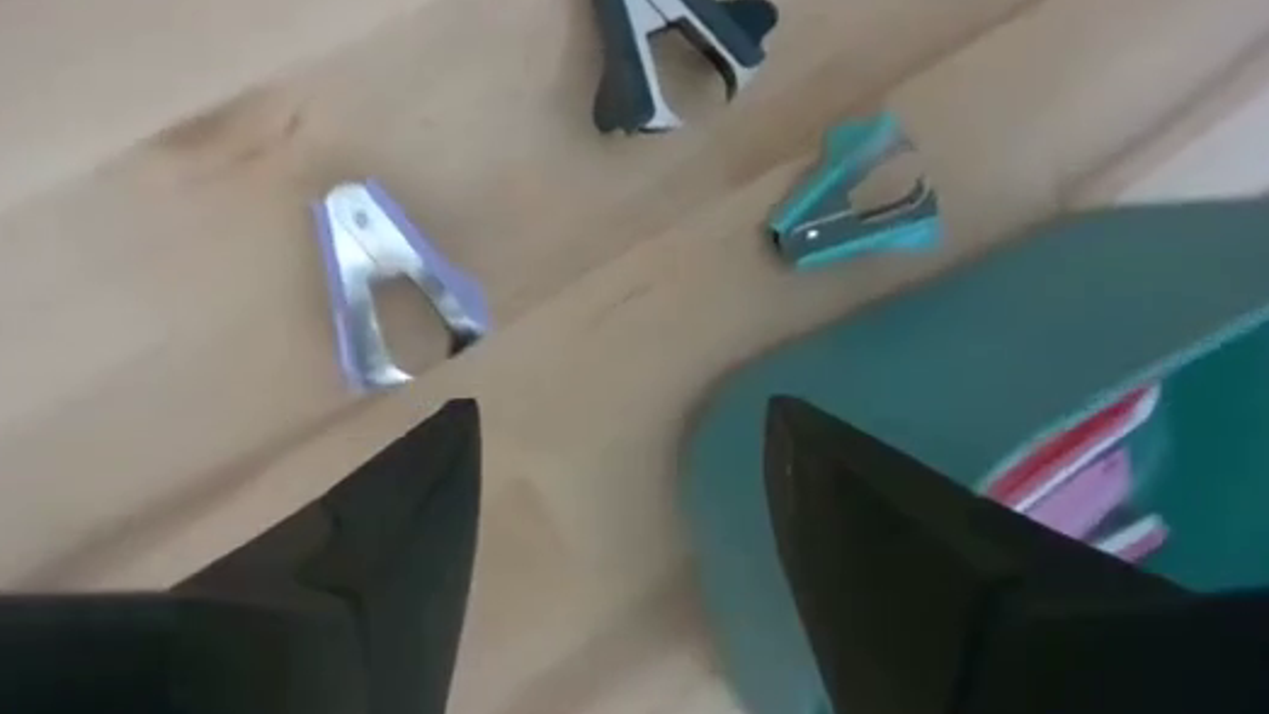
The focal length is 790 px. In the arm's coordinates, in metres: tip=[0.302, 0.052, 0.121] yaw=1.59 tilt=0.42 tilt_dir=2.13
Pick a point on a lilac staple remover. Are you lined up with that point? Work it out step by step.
Lilac staple remover: pixel (367, 244)
Spot straight below the gripper: (442, 308)
Error right in the image ≈ -0.019 m
Error up in the image ≈ 0.017 m
Image right, in the arm's axes = (cos(yaw), sin(yaw)) = (cos(1.59), sin(1.59)) = (-0.019, 1.000)
Image up, in the arm's axes = (-sin(yaw), cos(yaw)) = (-1.000, -0.019)
Move = error right × image right + error up × image up = -0.019 × (-0.019, 1.000) + 0.017 × (-1.000, -0.019) = (-0.017, -0.019) m
Target = tip + move = (0.302, 0.052) + (-0.017, -0.019) = (0.285, 0.033) m
Length of the move = √((-0.017)² + (-0.019)²) = 0.025 m
Lined up (within 0.02 m)? 0.025 ≥ 0.02, so no
